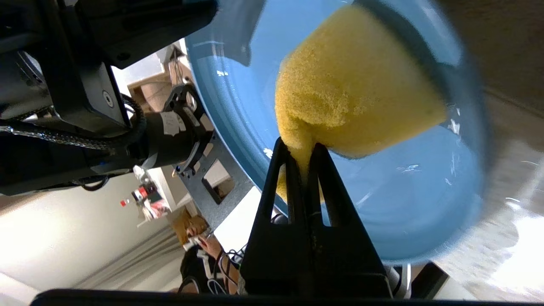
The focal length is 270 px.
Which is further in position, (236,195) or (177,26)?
(236,195)

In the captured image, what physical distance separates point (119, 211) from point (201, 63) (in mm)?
3671

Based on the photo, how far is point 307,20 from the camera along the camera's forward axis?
5.71 inches

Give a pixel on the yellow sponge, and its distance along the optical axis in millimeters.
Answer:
[352, 93], 103 millimeters

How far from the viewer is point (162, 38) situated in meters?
0.16

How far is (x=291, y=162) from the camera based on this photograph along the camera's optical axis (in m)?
0.10

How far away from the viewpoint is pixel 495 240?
0.406 feet

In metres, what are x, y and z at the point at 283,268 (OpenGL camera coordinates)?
(0.003, -0.030, -0.071)

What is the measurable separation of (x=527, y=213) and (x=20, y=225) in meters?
3.92

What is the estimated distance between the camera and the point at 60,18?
0.451ft

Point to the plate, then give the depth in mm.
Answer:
(416,191), 145 mm

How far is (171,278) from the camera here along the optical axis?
3434 mm

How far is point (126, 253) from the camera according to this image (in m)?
3.60

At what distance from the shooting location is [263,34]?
0.17 metres

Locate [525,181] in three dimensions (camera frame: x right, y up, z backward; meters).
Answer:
(0.096, -0.011, -0.102)

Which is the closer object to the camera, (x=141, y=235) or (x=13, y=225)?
(x=13, y=225)

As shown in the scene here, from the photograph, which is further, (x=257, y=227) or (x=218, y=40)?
(x=218, y=40)

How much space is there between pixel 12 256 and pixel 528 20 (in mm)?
4202
